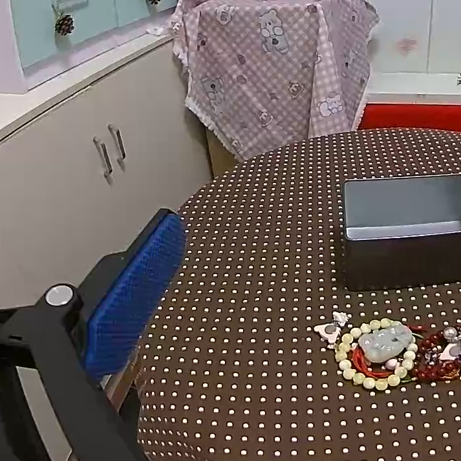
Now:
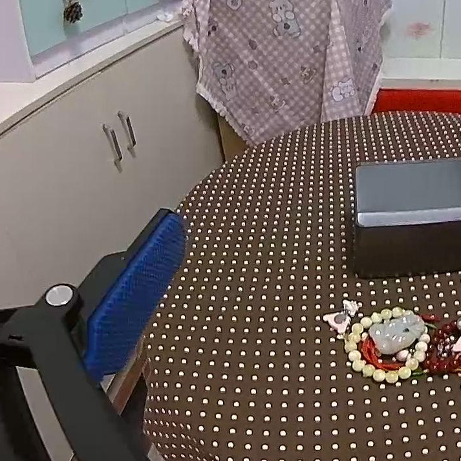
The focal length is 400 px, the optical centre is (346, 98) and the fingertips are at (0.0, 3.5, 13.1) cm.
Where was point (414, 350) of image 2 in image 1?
[402, 359]
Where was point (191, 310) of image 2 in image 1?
[185, 321]
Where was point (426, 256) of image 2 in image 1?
[413, 269]
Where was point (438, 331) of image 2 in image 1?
[425, 340]
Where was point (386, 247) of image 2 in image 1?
[375, 261]
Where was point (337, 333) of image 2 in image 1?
[327, 343]
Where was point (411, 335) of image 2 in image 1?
[399, 344]
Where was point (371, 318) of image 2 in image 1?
[360, 328]
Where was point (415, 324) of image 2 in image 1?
[403, 334]
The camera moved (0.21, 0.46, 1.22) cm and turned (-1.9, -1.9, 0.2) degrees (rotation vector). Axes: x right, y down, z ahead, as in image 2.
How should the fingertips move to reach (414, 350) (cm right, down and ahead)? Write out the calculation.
Same point in image 1: (402, 359)
Lens distortion: too large to triangulate
Depth ≈ 24.9 cm
Right of the camera ≈ 5.0 cm
Down from the camera ≈ 18.6 cm
From the fingertips = (right, down, depth) − fingertips = (5.0, 18.6, 24.9) − (0.0, 3.5, 13.1) = (5.0, 15.1, 11.8) cm
If I closed now, would that point be between the fingertips? no
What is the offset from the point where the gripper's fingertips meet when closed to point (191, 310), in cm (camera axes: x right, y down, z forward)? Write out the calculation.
Same point in image 1: (185, 321)
Lens distortion: too large to triangulate
Depth ≈ 29.0 cm
Right of the camera ≈ -13.3 cm
Down from the camera ≈ 18.2 cm
From the fingertips = (right, down, depth) − fingertips = (-13.3, 18.2, 29.0) − (0.0, 3.5, 13.1) = (-13.3, 14.7, 15.9) cm
If I closed now, would that point be between the fingertips? no
